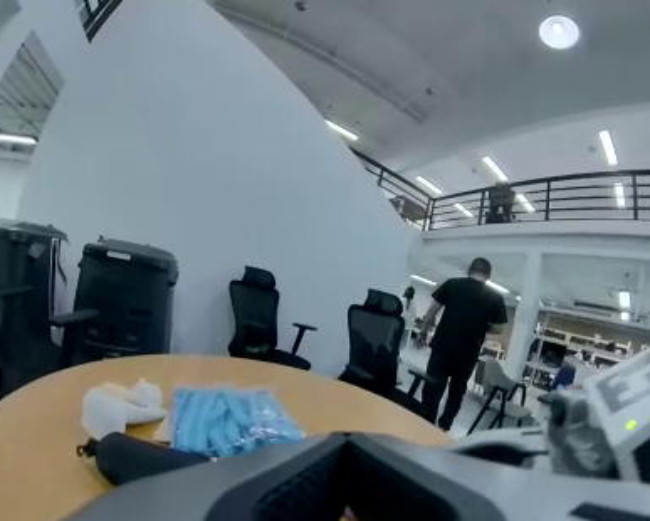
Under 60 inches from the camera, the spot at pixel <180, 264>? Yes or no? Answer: No.
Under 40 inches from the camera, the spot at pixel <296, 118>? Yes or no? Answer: No.
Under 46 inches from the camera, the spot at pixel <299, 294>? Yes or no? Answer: No.
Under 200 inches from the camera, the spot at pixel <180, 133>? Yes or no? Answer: Yes.
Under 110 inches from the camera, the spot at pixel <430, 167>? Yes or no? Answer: No.
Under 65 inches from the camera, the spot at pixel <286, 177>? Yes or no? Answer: No.
